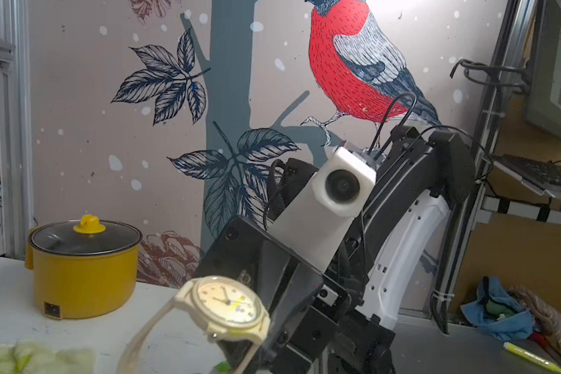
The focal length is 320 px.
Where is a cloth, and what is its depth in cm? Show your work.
Pixel: (514, 327)
Opposite edges: (481, 330), (513, 298)
Size in the image = √((513 - 481)² + (330 - 298)²) = 45 px
Real size ≈ 11.0 cm
Distance from the camera = focal length × real size / size in the image = 320 × 11.0 / 45 = 78.2 cm
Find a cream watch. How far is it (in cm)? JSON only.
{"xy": [220, 301], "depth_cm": 13.1}
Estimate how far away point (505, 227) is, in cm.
79.8
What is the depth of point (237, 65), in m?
0.652
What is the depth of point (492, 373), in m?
0.641
